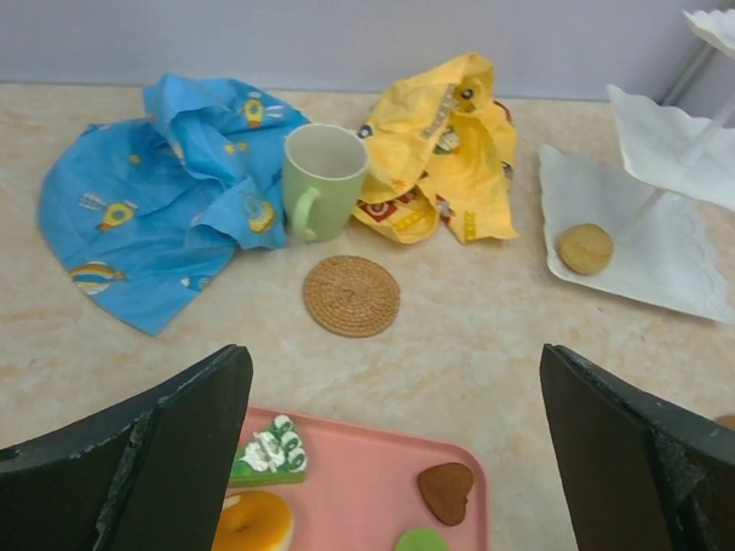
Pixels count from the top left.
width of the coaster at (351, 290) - 9.6 centimetres
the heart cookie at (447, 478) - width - 4.3 centimetres
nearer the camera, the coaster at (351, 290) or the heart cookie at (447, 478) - the heart cookie
